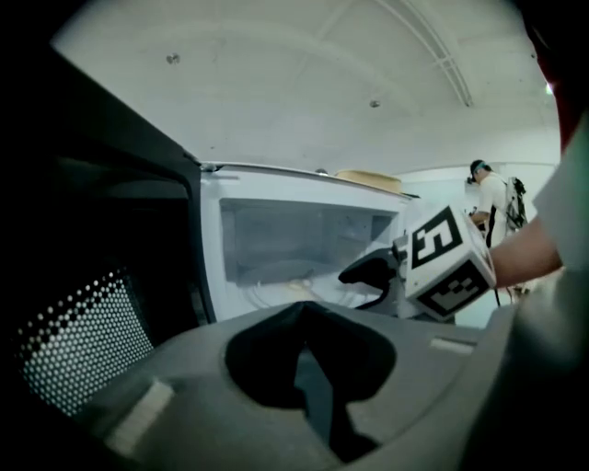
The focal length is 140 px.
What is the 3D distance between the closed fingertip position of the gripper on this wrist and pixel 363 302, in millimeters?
199

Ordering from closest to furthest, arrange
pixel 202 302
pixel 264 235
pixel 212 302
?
pixel 202 302 → pixel 212 302 → pixel 264 235

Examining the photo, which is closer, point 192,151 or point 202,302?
point 202,302

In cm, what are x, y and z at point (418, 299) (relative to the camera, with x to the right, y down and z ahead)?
(9.5, 5.3, 8.5)

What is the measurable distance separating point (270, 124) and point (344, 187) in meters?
4.21

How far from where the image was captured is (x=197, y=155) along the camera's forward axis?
139.21 inches

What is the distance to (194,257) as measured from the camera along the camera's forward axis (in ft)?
0.28

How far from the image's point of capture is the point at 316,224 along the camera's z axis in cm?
46.1

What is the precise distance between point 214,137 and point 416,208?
4.79m

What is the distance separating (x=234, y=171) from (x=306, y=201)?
0.257 feet

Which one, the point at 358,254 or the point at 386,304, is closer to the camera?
the point at 386,304

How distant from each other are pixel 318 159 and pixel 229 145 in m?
3.23

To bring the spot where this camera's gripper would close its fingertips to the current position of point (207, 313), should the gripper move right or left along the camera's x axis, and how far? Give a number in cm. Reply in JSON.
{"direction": "left", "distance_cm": 8.6}

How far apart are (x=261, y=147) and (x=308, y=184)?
5016mm

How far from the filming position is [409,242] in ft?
0.41

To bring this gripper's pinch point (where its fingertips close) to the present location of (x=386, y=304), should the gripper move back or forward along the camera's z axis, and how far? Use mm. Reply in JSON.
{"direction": "forward", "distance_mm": 26}

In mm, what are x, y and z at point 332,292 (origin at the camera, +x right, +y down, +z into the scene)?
(71, 126, 283)

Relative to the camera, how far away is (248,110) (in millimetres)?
2517

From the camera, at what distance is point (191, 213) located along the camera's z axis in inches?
3.24

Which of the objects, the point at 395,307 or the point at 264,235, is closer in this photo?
the point at 395,307

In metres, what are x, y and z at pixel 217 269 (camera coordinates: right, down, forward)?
(-0.079, 0.034, 0.119)

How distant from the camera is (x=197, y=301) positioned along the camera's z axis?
0.08m

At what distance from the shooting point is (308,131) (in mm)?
3454

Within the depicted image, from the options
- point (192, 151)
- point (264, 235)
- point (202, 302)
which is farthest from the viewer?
point (192, 151)

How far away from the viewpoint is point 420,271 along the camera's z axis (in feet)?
0.30

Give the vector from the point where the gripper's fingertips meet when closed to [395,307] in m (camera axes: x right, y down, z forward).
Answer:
(0.099, 0.030, 0.017)

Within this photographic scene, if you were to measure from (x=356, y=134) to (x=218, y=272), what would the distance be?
4.78 meters
